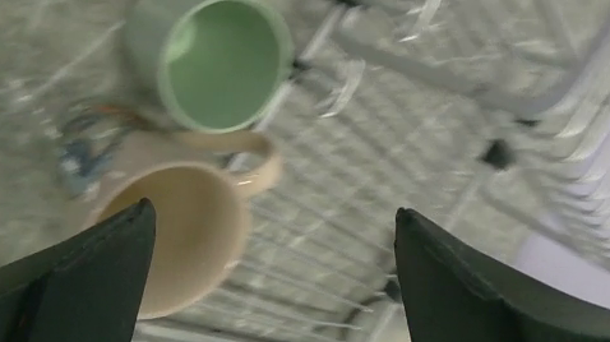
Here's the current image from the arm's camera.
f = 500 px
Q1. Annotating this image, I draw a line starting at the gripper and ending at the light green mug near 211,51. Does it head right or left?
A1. Left

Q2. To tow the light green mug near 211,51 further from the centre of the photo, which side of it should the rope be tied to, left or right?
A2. Left

